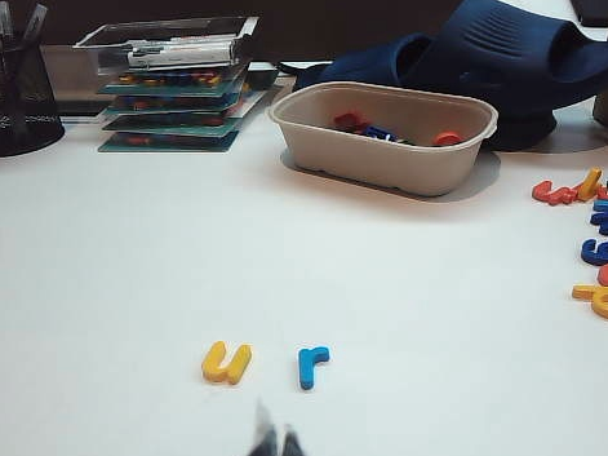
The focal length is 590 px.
**Which is farther from the spot the photo was taken from, the point at (528, 442) or the light blue letter at (307, 364)? Answer in a sentence.**
For the point at (528, 442) versus the light blue letter at (307, 364), the deeper object is the light blue letter at (307, 364).

**How far back from the lens is the point at (204, 213)? Answer in a sentence.**
The point at (204, 213) lies at roughly 46.1 centimetres from the camera.

**Of the two, the yellow letter at (225, 363) and the point at (200, 282), which one is farther back? Answer in a sentence.**
Seen from the camera, of the yellow letter at (225, 363) and the point at (200, 282) the further one is the point at (200, 282).

